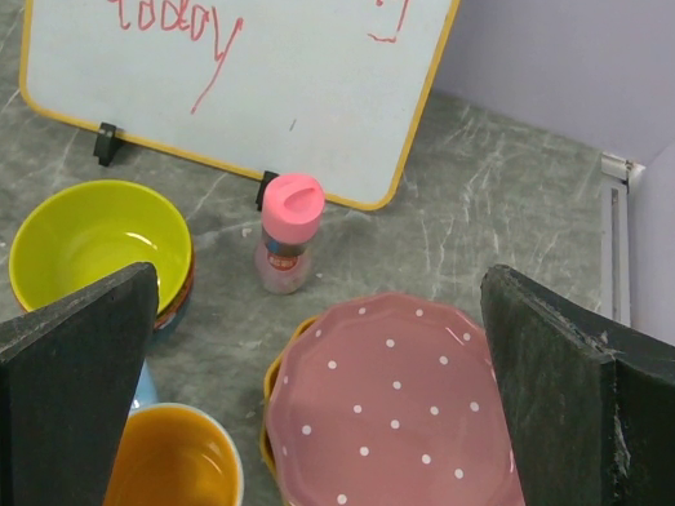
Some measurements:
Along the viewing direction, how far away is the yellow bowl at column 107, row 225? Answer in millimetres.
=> 417 millimetres
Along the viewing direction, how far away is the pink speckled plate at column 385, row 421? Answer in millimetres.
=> 410 millimetres
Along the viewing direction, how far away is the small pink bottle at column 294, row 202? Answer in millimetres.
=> 382 millimetres
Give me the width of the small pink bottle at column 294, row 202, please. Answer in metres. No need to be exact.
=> 0.04 metres
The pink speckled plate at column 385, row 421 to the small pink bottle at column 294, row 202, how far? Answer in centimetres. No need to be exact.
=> 18 centimetres
